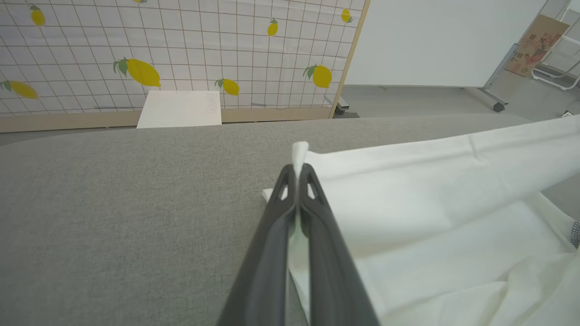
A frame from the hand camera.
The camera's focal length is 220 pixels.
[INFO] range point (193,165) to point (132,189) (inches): 2.5
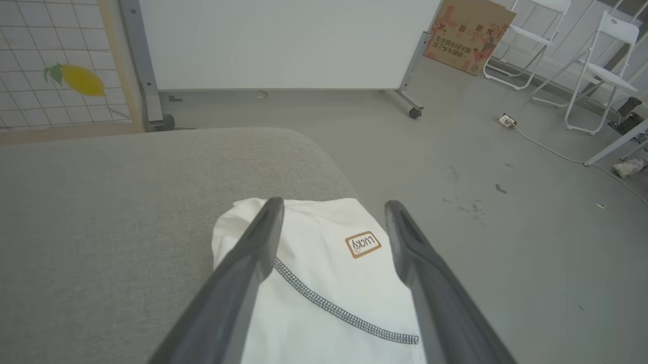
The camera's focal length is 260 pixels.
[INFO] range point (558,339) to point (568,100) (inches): 98.3
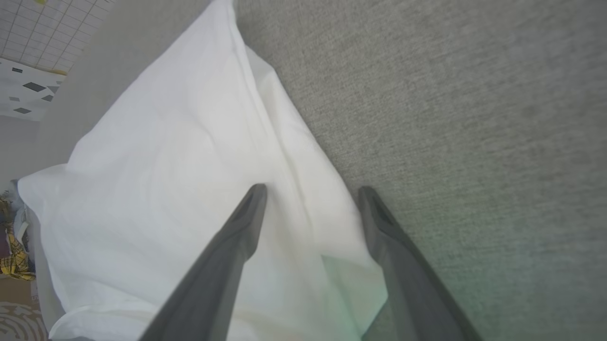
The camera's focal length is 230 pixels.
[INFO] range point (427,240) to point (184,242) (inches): 5.0
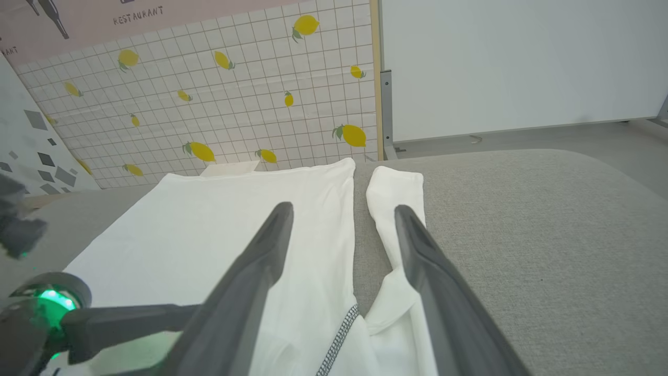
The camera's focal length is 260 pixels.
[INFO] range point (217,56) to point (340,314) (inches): 34.0
